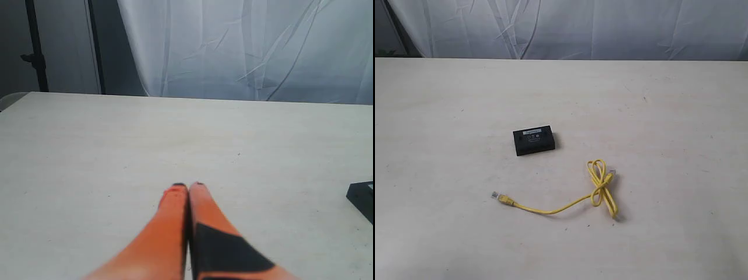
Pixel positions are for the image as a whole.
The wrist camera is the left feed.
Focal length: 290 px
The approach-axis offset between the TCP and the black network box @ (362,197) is 22.0 cm.
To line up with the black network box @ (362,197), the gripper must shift right.
